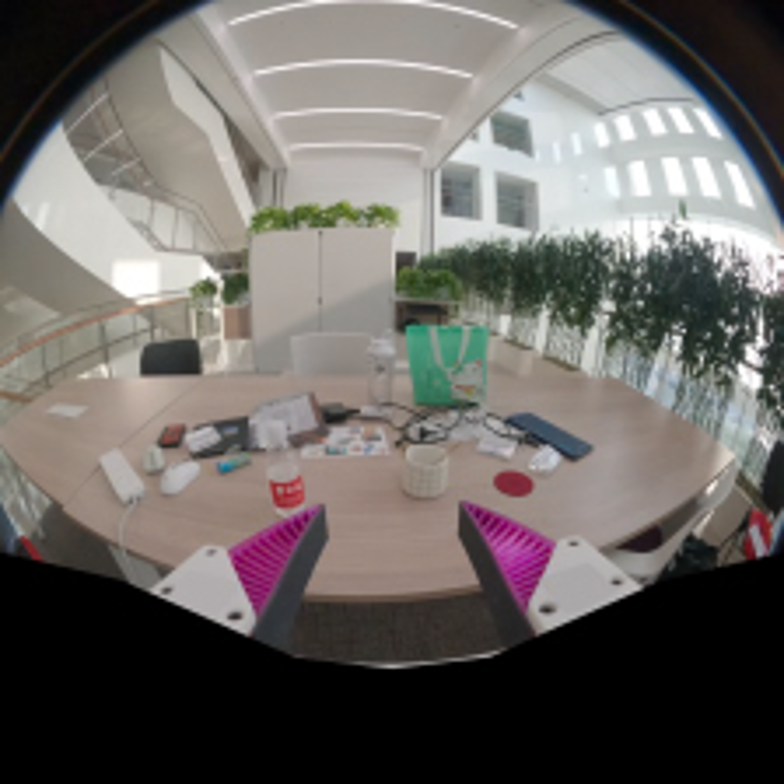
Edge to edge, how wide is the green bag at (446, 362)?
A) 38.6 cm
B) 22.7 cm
B) 22.7 cm
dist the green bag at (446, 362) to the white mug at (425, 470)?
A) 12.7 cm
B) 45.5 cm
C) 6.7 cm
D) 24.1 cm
B) 45.5 cm
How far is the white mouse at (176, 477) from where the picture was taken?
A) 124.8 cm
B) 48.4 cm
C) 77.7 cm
B) 48.4 cm
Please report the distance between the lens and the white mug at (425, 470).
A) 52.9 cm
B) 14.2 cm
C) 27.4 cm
A) 52.9 cm
